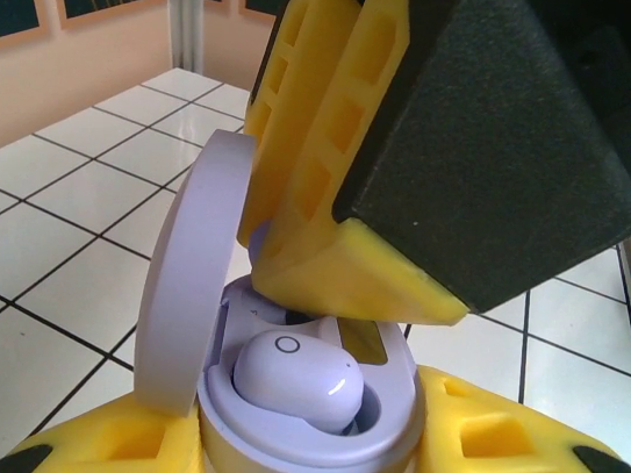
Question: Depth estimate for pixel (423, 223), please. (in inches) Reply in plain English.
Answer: I'd estimate 2.6 inches.

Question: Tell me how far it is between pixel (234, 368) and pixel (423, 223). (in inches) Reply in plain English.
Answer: It comes to 1.4 inches.

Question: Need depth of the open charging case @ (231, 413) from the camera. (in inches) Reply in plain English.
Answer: I'd say 2.6 inches.

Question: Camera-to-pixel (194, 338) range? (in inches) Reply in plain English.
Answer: Somewhere near 2.2 inches.

